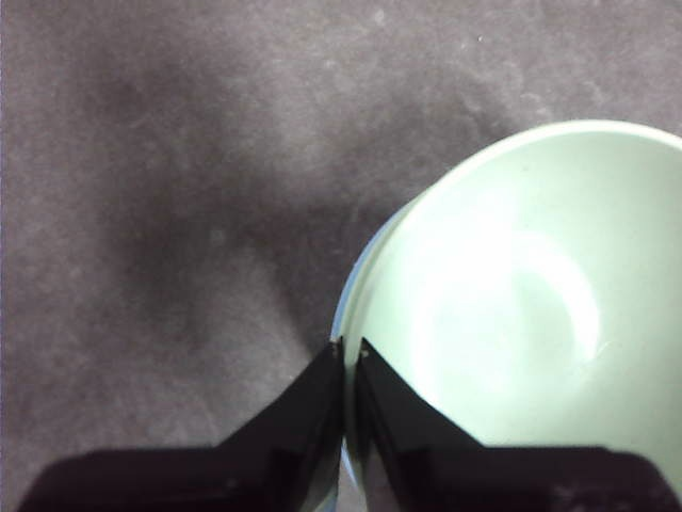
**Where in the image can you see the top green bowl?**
x=533, y=300

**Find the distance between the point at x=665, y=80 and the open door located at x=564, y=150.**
I can't answer that: there isn't an open door in the photo.

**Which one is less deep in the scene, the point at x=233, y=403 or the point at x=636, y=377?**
The point at x=636, y=377.

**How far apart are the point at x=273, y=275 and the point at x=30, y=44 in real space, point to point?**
5.6 in.

